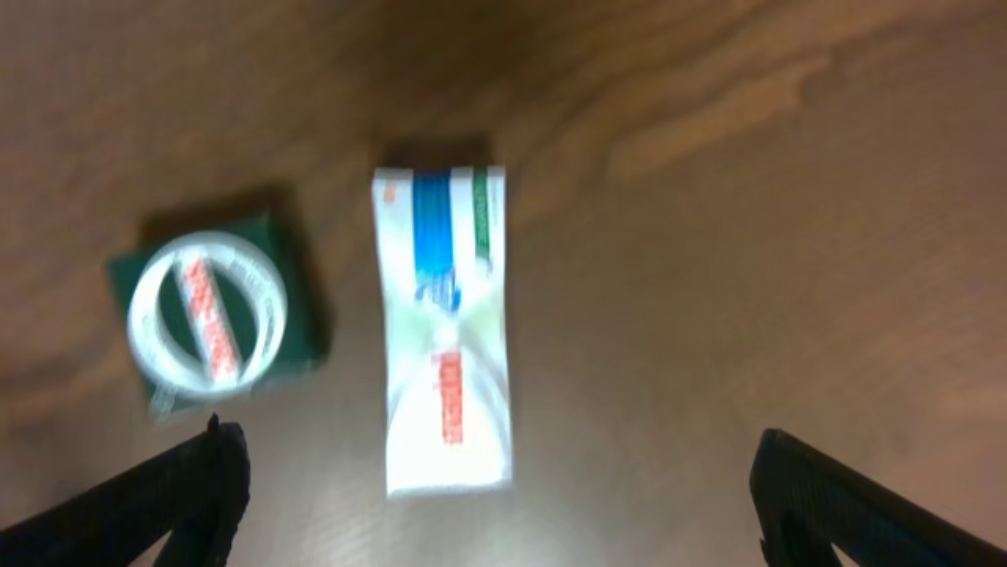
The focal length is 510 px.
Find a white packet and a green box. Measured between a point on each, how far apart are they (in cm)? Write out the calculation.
White packet: pixel (438, 207), depth ≈ 19.2 cm
Green box: pixel (211, 290), depth ≈ 18.8 cm
Difference in the image plane ≈ 8.9 cm
Depth difference = 19.2 - 18.8 = 0.4 cm
Total distance = √(difference in the image plane² + depth difference²) = √(8.9² + 0.4²) = 8.9 cm
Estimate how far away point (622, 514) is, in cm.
23.6
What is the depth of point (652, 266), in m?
0.232
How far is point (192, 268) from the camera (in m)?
0.188
